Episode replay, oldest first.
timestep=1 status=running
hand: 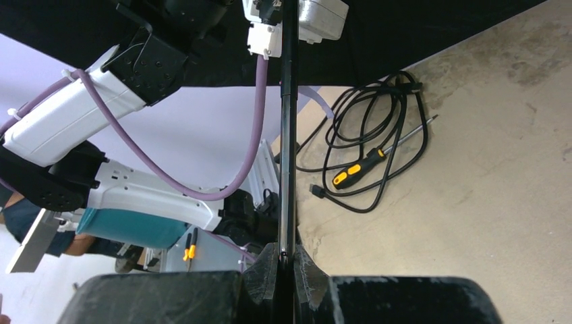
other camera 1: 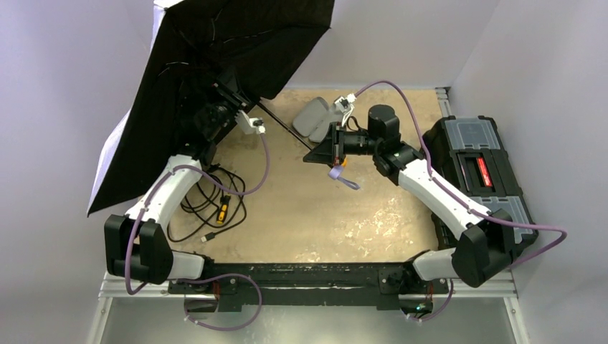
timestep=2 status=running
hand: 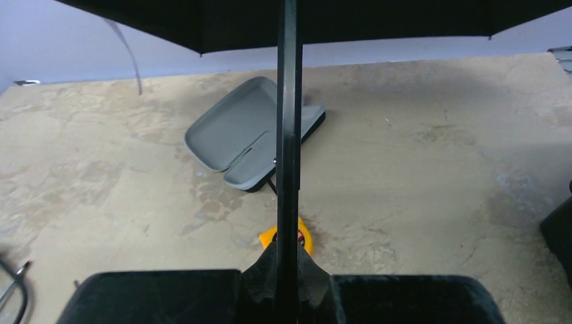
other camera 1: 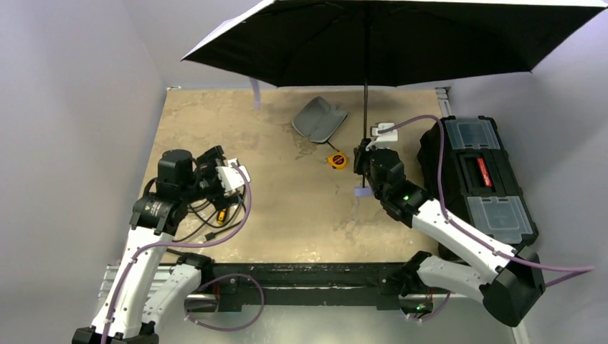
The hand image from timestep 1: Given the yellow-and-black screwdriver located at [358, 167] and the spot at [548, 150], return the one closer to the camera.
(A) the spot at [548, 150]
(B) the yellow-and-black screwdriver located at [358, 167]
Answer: A
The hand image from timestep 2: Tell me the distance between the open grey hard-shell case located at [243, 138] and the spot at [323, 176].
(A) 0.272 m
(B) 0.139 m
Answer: B
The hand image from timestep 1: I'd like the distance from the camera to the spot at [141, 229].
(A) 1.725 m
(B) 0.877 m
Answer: B
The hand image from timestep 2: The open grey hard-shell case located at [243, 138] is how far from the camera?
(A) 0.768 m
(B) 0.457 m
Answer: B
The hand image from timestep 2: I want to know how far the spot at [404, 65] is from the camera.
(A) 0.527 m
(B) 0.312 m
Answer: A
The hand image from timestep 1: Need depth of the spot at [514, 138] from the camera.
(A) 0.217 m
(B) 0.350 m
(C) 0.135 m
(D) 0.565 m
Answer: B
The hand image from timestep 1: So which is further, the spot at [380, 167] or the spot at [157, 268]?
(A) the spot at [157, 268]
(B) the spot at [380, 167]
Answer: A
